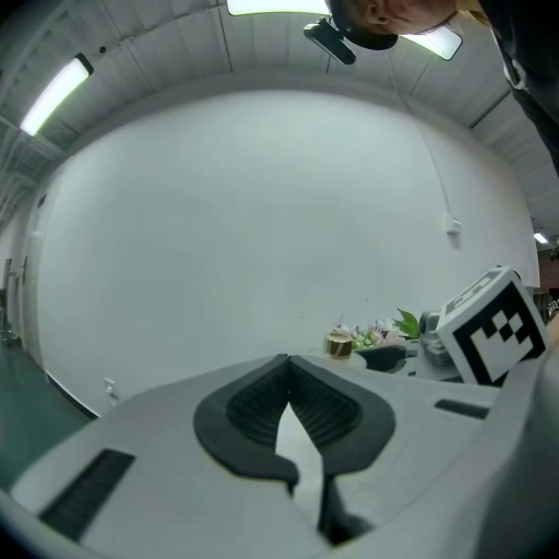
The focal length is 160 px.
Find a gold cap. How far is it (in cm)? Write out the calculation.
Pixel: (339, 345)
Edge pixels: (324, 345), (352, 345)
Span in pixels = 352 - 324 = 28 px
Actual span ~ 2.9 cm
Distance from the camera = focal length * actual span / span in pixels = 160 * 2.9 / 28 = 16.6 cm
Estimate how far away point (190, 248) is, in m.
0.610
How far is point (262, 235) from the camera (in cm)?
61.8
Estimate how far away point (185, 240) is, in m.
0.612
